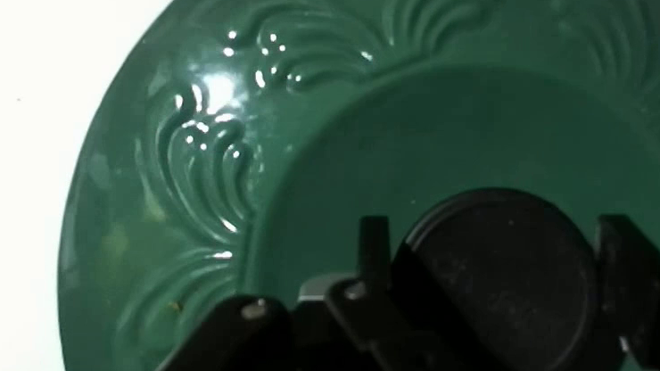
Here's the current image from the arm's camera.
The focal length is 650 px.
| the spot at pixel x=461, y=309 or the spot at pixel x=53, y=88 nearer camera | The spot at pixel x=461, y=309 |
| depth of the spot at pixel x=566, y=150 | 17.3 cm |
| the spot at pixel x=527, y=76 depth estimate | 17.3 cm |
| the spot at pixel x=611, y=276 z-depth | 15.1 cm |
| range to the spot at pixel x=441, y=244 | 15.9 cm |
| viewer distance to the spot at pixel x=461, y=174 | 17.6 cm |
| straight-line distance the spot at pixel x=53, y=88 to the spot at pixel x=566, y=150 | 18.7 cm |
